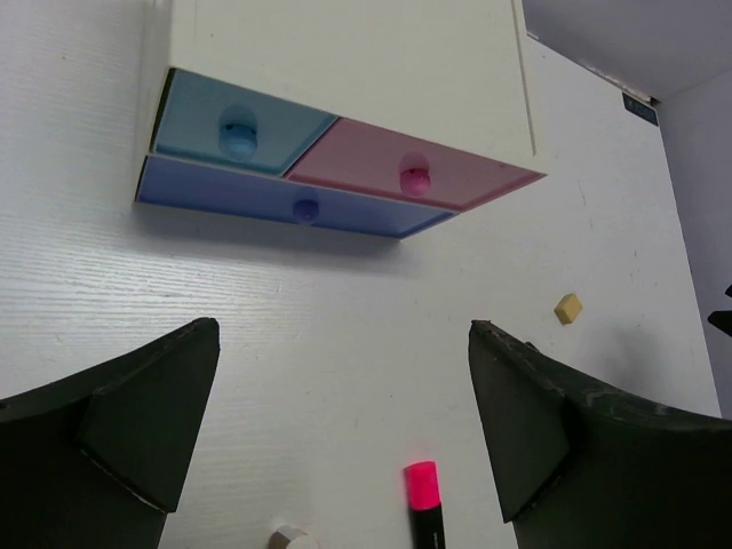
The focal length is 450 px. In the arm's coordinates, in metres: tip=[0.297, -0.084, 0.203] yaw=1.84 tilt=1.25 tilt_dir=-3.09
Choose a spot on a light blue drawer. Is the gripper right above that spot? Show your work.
Light blue drawer: at (235, 126)
Where the gripper would land: (198, 373)
Offset right in the image ≈ -0.025 m, after correcting for the viewing angle (in raw pixels, the point is right of the landing spot)
Offset up in the image ≈ 0.109 m
Image right, in the arm's axes = (cos(yaw), sin(yaw)) = (cos(1.84), sin(1.84)) = (-0.266, 0.964)
Image up, in the arm's axes = (-sin(yaw), cos(yaw)) = (-0.964, -0.266)
Move = offset right · image right + offset up · image up = -0.025 · (-0.266, 0.964) + 0.109 · (-0.964, -0.266) = (-0.098, -0.053) m
New position = tip + move = (0.297, -0.084) + (-0.098, -0.053) = (0.199, -0.137) m
Distance to move = √((-0.098)² + (-0.053)²) = 0.111 m
Lined up (within 0.02 m)? 0.111 ≥ 0.02, so no
